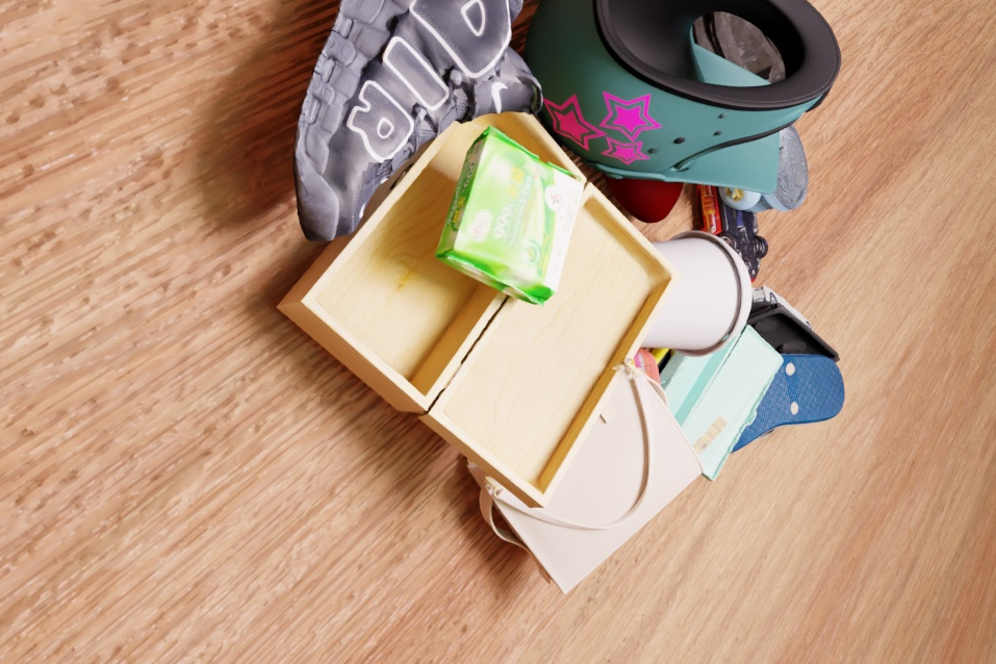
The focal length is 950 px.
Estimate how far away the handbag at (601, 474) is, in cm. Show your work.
Endpoints: (501, 538), (680, 426)
True size ≈ 18.9 cm
Apparent size = √((680 - 501)² + (538 - 426)²) = 211 px
Distance = focal length × true size / apparent size = 950 × 18.9 / 211 = 85.1 cm
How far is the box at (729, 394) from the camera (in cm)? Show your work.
Endpoints: (779, 353), (702, 473)
True size ≈ 16.2 cm
Apparent size = √((779 - 702)² + (473 - 353)²) = 143 px
Distance = focal length × true size / apparent size = 950 × 16.2 / 143 = 107.6 cm
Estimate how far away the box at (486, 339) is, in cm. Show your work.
Endpoints: (323, 250), (571, 457)
True size ≈ 25.5 cm
Apparent size = √((571 - 323)² + (457 - 250)²) = 323 px
Distance = focal length × true size / apparent size = 950 × 25.5 / 323 = 75.0 cm
